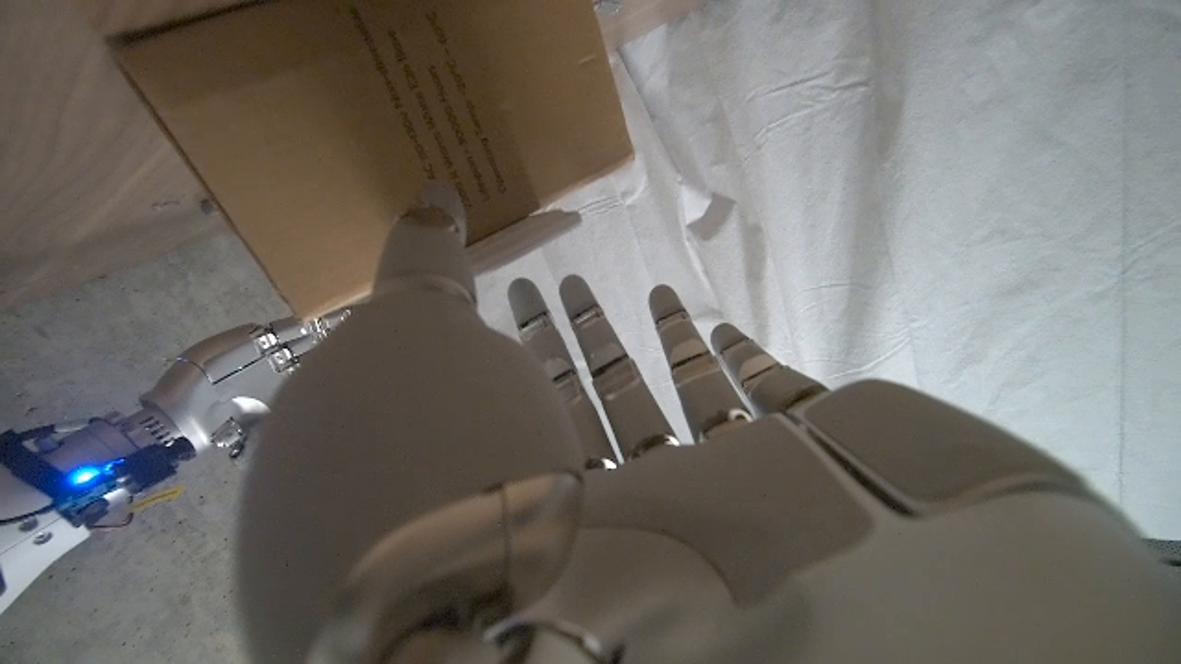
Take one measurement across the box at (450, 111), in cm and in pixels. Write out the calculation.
True span ≈ 14.5 cm
Opposite edges: (203, 181), (607, 68)
Span in pixels = sqrt((607 - 203)^2 + (181 - 68)^2) = 420 px
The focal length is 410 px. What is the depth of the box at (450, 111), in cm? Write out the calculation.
Depth = focal length * true span / span in pixels = 410 * 14.5 / 420 = 14.2 cm
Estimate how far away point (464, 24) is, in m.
0.145
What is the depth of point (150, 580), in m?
0.633
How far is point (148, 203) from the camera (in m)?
0.307
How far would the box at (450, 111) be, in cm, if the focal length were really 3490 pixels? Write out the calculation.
Depth = focal length * true span / span in pixels = 3490 * 14.5 / 420 = 120.5 cm
